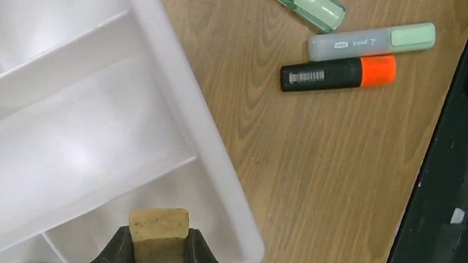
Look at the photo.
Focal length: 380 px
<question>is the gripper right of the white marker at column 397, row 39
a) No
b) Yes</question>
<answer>a</answer>
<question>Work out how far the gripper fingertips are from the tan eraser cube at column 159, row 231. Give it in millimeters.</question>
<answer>17 millimeters</answer>
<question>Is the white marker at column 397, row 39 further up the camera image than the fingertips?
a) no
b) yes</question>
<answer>b</answer>
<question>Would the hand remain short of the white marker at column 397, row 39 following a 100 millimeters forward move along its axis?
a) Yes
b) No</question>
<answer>a</answer>
